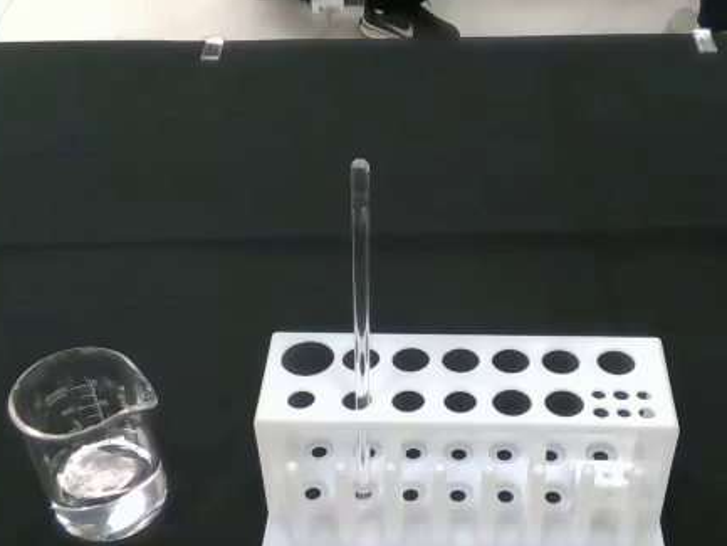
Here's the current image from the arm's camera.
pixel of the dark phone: no dark phone visible
